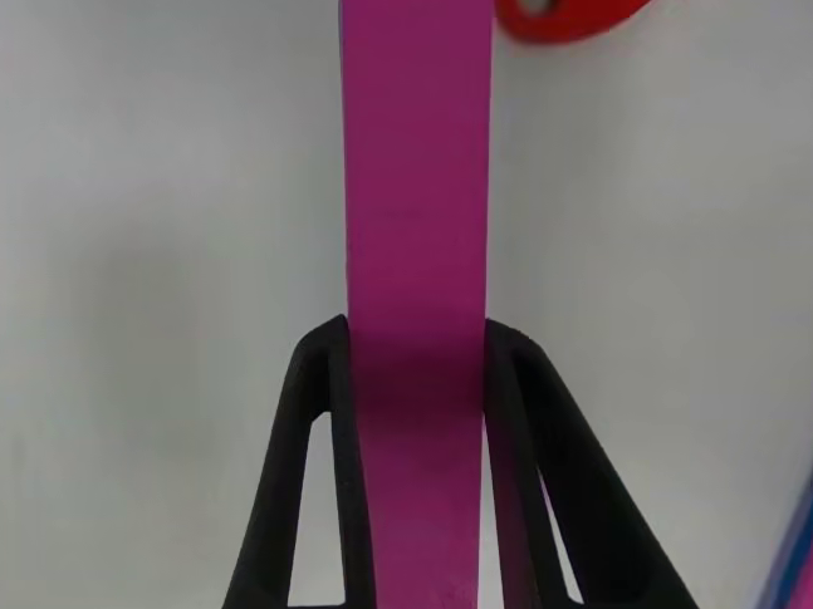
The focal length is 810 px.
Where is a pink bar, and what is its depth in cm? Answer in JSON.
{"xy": [417, 187], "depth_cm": 11.6}
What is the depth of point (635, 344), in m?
0.19
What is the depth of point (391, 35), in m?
0.11
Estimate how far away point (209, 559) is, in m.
0.18
